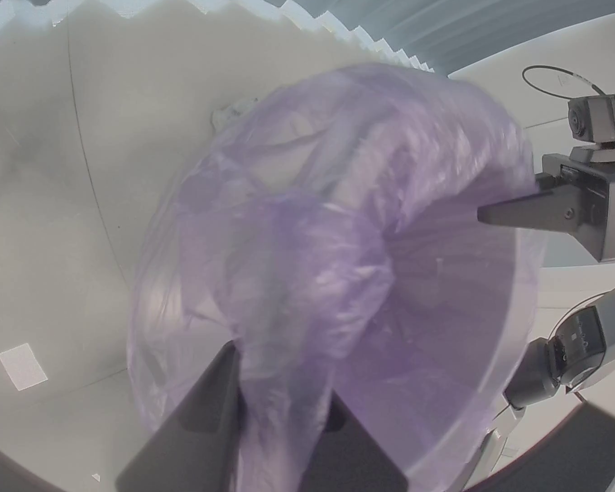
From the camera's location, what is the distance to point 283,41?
55.5 centimetres

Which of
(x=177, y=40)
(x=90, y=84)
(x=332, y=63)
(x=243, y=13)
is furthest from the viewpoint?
(x=332, y=63)

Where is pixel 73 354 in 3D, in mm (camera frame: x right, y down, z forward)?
(-406, 216, 274)

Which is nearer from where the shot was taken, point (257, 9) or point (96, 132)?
point (96, 132)

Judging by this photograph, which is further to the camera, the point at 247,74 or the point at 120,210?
the point at 247,74

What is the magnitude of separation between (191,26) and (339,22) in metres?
0.587

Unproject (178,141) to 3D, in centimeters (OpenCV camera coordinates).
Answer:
(-25.3, -21.0, 39.2)

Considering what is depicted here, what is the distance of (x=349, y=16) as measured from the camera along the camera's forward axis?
2.114 ft

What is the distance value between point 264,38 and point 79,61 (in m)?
0.495

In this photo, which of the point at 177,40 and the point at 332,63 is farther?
the point at 332,63

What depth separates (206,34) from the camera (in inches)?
16.21

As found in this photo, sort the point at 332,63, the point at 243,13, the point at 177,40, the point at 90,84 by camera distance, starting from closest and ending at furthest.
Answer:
the point at 90,84
the point at 177,40
the point at 243,13
the point at 332,63

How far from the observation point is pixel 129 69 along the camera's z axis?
31.3 centimetres

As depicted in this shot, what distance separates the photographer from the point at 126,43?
297 mm

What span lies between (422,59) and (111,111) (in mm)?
1598

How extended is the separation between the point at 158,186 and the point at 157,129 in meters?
0.123

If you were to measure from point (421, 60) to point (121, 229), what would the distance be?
1.692 metres

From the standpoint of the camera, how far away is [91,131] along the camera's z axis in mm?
270

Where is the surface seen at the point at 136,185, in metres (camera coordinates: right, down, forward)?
(-0.297, -0.102, 0.332)

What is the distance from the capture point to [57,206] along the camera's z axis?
240 mm

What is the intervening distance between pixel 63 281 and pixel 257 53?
703 mm

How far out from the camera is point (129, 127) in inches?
12.71

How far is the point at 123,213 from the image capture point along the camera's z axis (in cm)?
31.9
